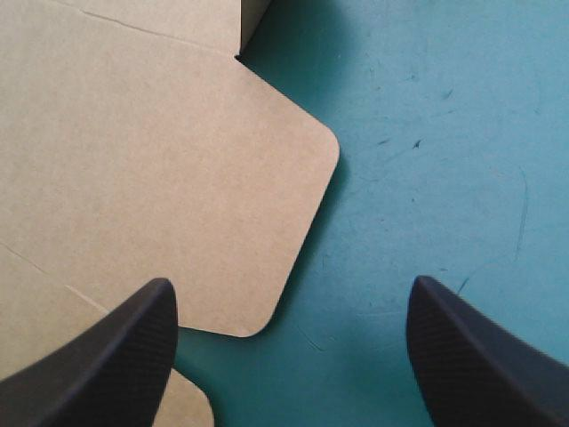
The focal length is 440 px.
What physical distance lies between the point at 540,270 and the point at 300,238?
116 mm

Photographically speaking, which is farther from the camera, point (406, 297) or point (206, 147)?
point (206, 147)

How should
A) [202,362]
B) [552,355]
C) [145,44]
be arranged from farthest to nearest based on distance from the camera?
[145,44] > [202,362] > [552,355]

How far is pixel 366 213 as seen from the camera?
0.24 m

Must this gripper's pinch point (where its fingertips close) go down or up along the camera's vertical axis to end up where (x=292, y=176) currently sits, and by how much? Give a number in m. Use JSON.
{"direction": "up", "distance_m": 0.041}

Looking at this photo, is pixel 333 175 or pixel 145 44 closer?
pixel 333 175

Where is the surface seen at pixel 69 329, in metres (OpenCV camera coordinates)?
(-0.130, 0.083, 0.269)

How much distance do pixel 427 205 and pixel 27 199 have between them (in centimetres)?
26.3

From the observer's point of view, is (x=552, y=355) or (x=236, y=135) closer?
(x=552, y=355)

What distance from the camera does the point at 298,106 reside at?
262mm

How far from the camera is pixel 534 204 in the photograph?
0.701 feet

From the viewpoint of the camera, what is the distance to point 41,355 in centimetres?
27.0

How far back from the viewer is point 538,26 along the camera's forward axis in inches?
9.37

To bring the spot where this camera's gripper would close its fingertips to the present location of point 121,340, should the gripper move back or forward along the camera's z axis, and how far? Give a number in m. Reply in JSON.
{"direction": "back", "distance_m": 0.035}

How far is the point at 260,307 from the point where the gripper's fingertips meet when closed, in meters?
0.12

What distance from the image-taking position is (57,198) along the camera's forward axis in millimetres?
298

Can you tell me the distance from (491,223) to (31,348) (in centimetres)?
27.5

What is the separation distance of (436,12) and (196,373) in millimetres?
245

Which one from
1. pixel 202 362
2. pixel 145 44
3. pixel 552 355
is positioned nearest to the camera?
pixel 552 355

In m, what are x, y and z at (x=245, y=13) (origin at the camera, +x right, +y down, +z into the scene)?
(-0.023, -0.108, 0.266)

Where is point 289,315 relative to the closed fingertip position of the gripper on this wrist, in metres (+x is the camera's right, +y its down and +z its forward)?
(0.002, 0.033, 0.111)

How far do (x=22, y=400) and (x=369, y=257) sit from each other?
18.4 cm

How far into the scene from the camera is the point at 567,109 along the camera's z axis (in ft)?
0.73

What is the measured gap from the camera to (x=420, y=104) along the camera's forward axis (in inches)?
9.67

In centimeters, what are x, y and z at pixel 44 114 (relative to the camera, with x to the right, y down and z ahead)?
(-17.4, -5.7, 32.2)

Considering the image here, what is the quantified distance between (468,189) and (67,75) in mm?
285

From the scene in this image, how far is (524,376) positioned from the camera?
0.240 ft
